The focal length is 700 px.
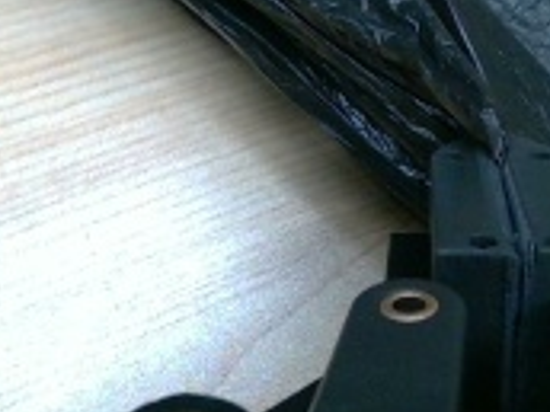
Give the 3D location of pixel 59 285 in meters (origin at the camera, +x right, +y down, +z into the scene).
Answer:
(-0.037, 0.014, 0.135)

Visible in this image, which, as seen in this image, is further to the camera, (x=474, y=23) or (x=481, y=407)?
(x=474, y=23)

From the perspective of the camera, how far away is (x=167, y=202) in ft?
0.460

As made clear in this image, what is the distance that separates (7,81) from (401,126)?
0.275ft

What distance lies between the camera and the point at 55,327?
0.432 ft

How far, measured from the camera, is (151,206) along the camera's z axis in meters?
0.140

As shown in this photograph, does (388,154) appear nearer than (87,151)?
Yes

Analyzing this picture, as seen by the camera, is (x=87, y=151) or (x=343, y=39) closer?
(x=343, y=39)

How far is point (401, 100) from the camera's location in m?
0.117

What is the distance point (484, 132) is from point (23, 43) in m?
0.103

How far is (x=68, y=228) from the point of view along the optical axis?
14.0 cm

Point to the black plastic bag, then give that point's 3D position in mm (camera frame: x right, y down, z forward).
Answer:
[388, 30], at (19, -30, 114)

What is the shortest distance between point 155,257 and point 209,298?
13 millimetres

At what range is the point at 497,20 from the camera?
0.474 ft

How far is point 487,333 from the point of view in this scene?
80 millimetres

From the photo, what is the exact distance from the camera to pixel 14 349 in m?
0.131

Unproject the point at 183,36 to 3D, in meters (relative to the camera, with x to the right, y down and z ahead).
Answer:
(-0.019, -0.037, 0.157)
